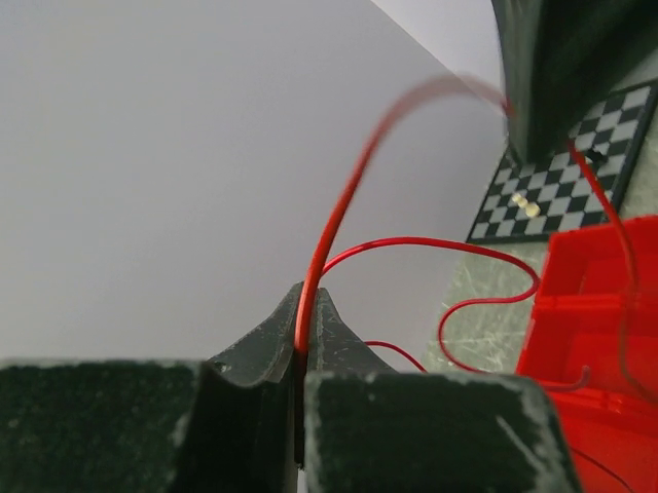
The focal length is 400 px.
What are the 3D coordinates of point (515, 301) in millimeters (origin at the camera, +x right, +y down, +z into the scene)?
(333, 93, 710)

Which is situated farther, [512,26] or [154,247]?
[154,247]

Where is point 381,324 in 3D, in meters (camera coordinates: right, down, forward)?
(0.112, 0.155, 0.832)

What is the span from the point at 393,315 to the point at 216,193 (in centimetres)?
43.1

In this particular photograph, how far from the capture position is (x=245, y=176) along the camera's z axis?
2.423ft

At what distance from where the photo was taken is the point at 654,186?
60.2 cm

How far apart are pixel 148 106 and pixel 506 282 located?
713 mm

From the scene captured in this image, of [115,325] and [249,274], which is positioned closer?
[115,325]

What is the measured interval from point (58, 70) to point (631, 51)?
2.417 feet

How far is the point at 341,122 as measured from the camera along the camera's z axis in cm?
83.0

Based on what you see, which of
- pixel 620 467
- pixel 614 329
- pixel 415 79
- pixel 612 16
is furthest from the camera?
pixel 415 79

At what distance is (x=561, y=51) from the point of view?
0.490 feet

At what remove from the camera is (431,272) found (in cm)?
89.0

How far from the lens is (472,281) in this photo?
840mm

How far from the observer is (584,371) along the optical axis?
541 millimetres

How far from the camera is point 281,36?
0.786 metres

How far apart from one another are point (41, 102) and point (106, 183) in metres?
0.147

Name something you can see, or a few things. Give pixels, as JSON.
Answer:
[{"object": "red cable", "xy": [411, 240]}]
